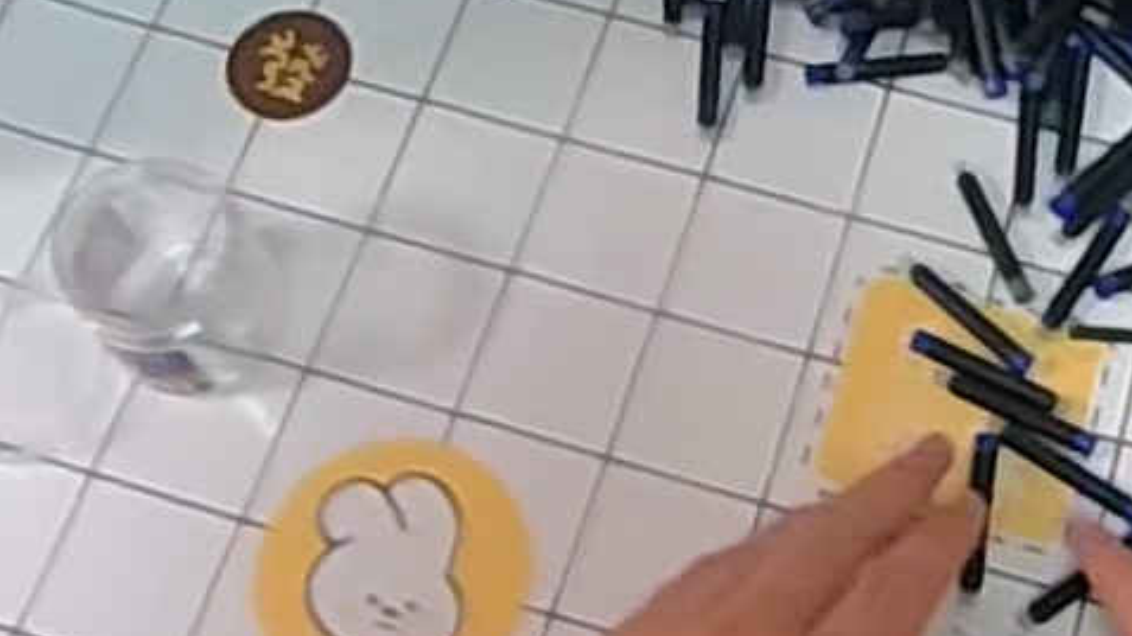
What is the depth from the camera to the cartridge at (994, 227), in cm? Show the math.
Edge pixels: (963, 167), (1026, 303)
Real size parallel to the image plane ~ 4.7 cm
Apparent size = sqrt((1026 - 963)**2 + (303 - 167)**2) = 150 px
Focal length ~ 1740 px
Distance = focal length * real size / apparent size = 1740 * 4.7 / 150 = 54.5 cm
